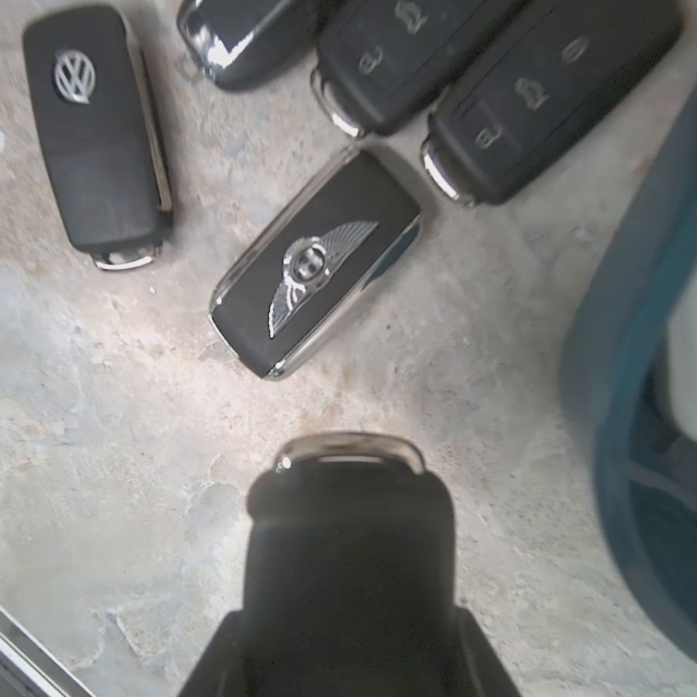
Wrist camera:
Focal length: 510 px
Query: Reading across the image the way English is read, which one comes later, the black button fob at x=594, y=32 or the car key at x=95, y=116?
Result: the black button fob
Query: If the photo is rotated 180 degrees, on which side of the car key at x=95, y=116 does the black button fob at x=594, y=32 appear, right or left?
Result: left
